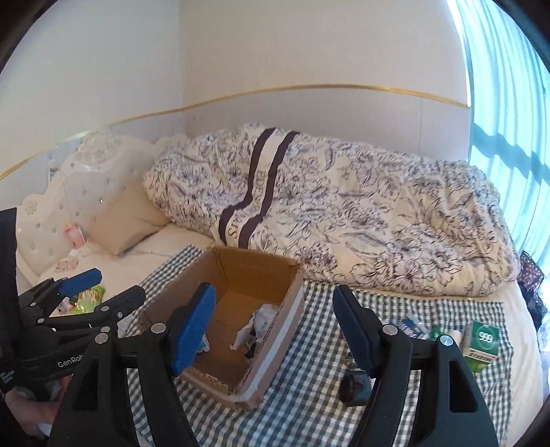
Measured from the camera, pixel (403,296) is 45 centimetres away.
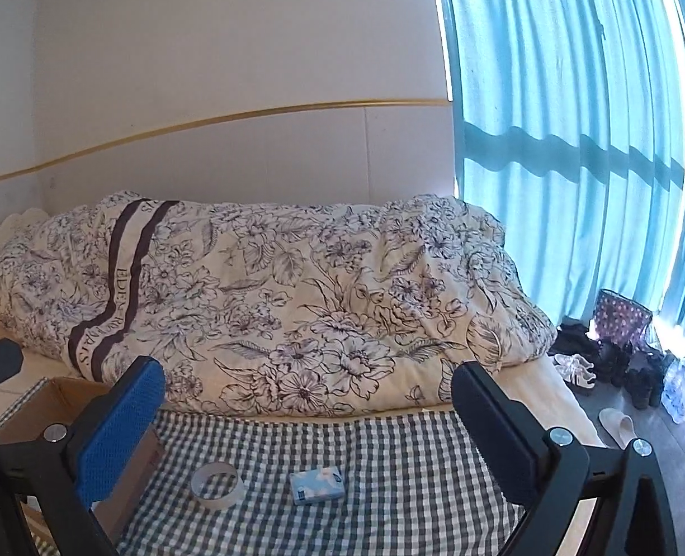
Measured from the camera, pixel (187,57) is 108 centimetres away.
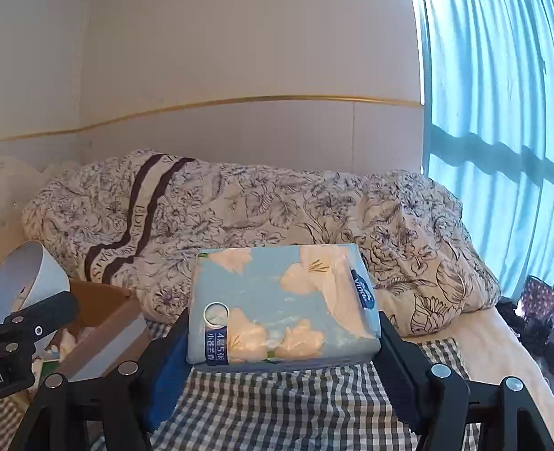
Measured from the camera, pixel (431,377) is 6 centimetres away.
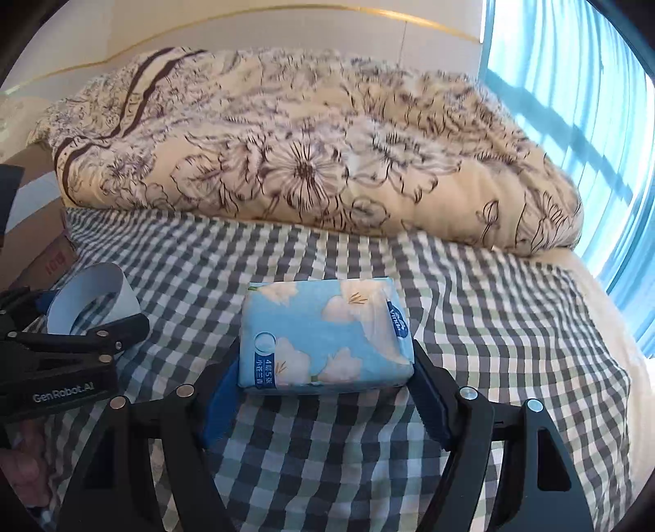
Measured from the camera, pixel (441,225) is 23 centimetres away.
